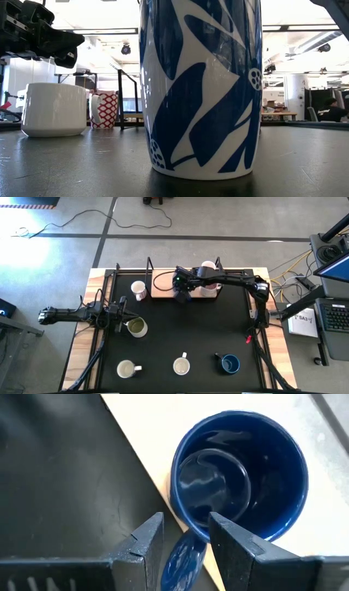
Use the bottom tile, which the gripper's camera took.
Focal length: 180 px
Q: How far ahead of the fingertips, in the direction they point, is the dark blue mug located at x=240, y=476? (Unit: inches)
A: About 3.9 inches
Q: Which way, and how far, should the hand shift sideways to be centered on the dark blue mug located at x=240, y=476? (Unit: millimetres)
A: Right by 64 millimetres
